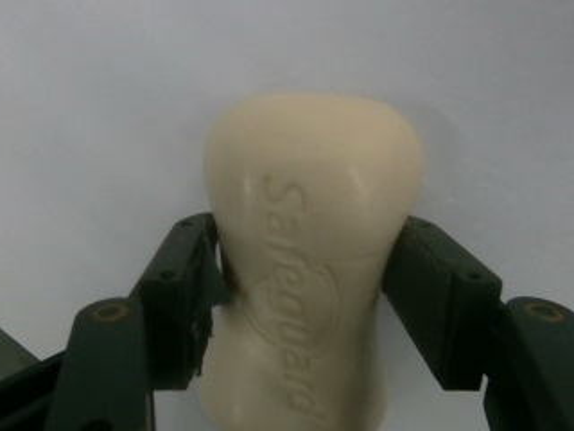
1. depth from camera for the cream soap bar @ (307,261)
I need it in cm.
8.1 cm
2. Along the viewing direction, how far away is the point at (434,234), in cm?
8.5 cm
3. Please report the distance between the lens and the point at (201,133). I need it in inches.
4.5 in
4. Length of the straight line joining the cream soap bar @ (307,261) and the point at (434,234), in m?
0.028 m
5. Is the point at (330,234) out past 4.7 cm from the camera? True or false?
True
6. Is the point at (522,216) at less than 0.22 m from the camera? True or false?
True
